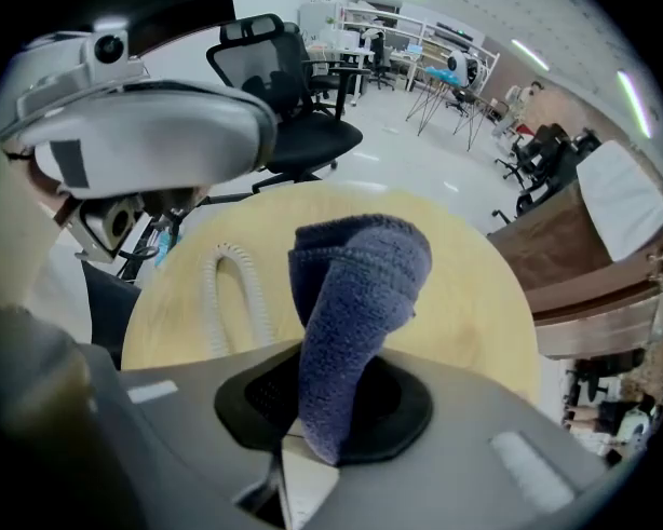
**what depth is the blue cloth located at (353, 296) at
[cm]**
6.0 centimeters.

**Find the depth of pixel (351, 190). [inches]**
7.5 inches.

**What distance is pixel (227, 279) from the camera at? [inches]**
6.0 inches.

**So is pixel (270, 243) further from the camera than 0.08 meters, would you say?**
Yep.

